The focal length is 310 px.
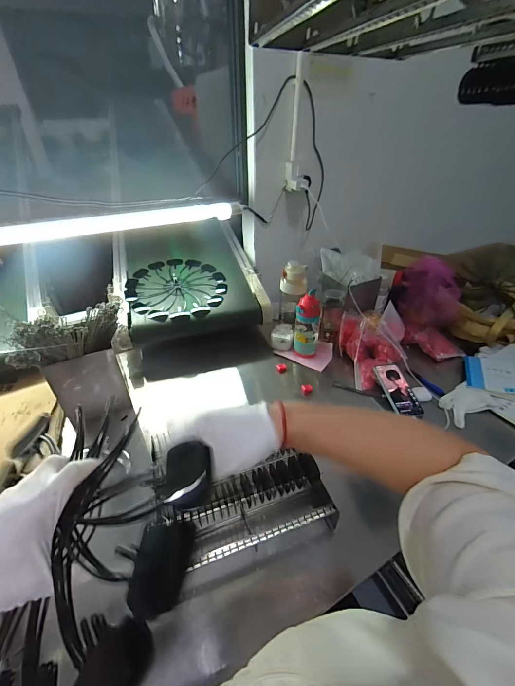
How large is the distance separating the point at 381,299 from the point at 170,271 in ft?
2.431

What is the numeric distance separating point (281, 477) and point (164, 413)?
57.1 cm

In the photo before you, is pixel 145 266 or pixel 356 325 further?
pixel 145 266

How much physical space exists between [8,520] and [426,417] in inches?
33.57

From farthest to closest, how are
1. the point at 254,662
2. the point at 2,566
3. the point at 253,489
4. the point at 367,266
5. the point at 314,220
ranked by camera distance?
the point at 314,220 > the point at 367,266 > the point at 253,489 > the point at 254,662 > the point at 2,566

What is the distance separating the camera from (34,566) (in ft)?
0.856

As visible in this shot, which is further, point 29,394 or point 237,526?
point 29,394

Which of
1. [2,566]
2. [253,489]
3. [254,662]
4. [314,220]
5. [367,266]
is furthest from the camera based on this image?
[314,220]

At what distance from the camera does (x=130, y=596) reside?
8.87 inches

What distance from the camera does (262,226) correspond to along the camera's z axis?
3.679 ft

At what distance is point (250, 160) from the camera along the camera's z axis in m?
1.007

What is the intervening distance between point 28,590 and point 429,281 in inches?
46.24

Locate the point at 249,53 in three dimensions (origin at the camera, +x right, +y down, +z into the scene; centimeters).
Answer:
(-2.0, -78.4, 84.7)

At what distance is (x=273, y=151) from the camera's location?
3.283 ft

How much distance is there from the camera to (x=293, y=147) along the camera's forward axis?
3.305 feet

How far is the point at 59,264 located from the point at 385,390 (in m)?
1.339

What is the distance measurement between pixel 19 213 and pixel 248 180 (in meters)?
1.123

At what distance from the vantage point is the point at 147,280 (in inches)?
42.01

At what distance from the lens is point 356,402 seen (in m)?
1.006

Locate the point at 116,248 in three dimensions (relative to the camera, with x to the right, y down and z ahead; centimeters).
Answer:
(-51.6, -34.7, 114.8)

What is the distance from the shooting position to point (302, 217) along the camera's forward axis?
1.175 meters

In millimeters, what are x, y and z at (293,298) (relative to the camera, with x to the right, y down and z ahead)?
(119, -145, 1029)

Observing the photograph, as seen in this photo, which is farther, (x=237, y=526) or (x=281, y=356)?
(x=281, y=356)
